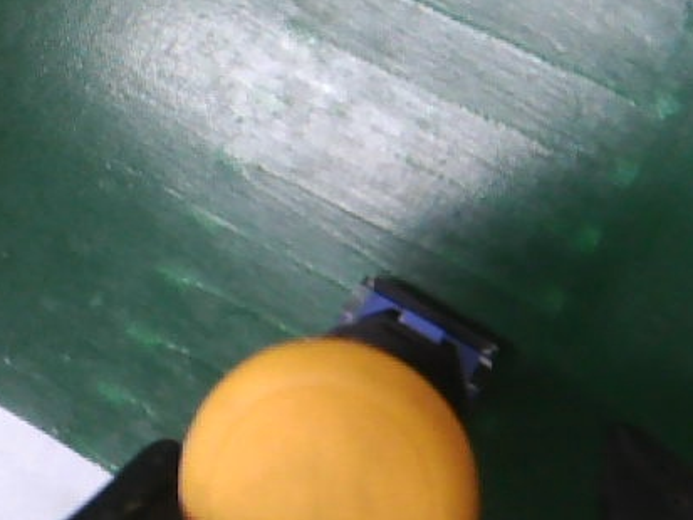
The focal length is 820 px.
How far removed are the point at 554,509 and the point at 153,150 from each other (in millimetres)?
114

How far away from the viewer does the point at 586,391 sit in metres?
0.167

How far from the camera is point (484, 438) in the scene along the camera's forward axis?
17.1cm

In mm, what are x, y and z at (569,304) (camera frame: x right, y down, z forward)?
(46, 9, 167)

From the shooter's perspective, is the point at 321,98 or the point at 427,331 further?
the point at 321,98

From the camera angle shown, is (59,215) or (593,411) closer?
(593,411)

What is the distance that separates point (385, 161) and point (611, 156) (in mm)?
46

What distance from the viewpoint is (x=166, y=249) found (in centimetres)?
18.2

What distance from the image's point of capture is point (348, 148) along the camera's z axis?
174mm

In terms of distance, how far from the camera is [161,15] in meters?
0.180

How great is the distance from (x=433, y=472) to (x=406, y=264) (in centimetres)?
9.0

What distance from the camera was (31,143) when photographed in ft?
0.616

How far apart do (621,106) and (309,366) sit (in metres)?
0.103

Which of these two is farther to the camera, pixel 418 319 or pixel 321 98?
pixel 321 98

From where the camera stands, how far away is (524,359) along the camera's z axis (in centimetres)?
16.9

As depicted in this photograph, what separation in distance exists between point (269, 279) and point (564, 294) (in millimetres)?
62

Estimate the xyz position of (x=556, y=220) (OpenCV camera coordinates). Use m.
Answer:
(0.043, -0.008, 0.166)

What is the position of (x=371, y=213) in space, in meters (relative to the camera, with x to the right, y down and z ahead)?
(0.005, -0.010, 0.173)

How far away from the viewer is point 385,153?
172mm

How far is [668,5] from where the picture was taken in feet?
0.526

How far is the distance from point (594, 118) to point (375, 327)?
0.069 meters
